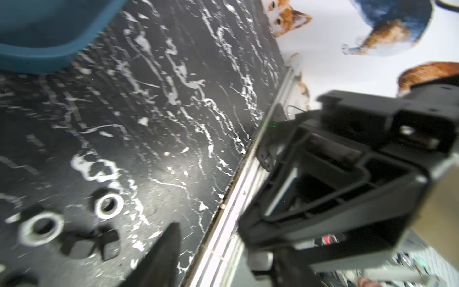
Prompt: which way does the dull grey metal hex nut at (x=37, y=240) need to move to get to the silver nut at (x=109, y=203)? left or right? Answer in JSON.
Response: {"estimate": "right"}

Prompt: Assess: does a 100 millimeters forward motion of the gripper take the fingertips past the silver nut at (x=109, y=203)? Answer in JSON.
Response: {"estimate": true}

